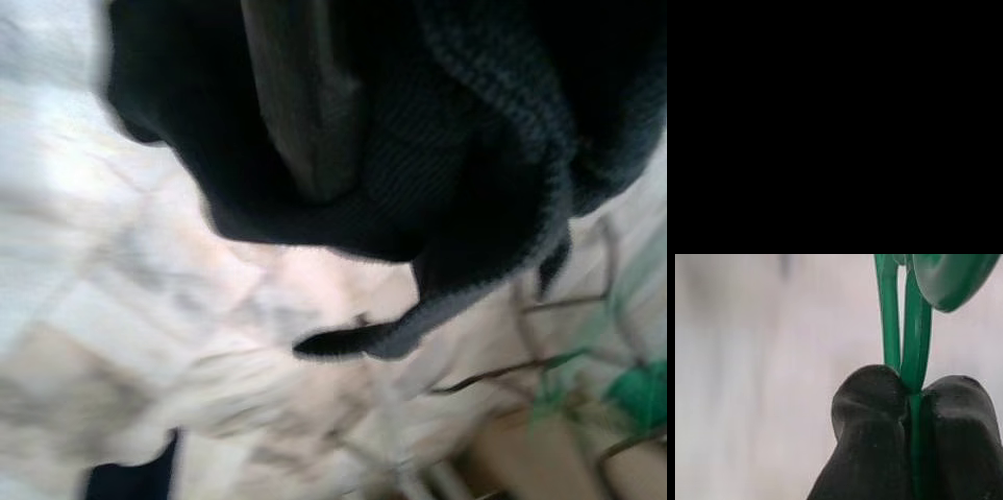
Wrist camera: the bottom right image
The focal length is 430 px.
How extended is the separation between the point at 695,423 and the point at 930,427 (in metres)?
0.84

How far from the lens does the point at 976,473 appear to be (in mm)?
63

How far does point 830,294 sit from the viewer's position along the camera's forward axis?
85.7 centimetres

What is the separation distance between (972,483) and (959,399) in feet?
0.08

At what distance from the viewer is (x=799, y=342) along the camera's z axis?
33.32 inches

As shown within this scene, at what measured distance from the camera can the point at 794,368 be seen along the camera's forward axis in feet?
2.74

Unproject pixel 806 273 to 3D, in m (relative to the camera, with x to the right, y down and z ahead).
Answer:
(-0.063, -0.210, 0.888)

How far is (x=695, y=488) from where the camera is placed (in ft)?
2.71

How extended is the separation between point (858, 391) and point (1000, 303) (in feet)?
2.40

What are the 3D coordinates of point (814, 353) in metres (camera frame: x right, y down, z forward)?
(-0.045, -0.045, 0.831)

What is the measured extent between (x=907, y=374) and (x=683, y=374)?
0.87m

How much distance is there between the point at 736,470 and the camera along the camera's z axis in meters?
0.81

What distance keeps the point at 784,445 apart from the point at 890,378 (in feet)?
2.38

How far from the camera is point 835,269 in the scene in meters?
0.87

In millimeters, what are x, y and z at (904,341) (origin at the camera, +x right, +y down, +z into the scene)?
(16, -8, 101)

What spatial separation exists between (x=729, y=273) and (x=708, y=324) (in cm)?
12.1

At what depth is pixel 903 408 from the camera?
0.280 ft

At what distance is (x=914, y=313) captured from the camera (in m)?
0.10
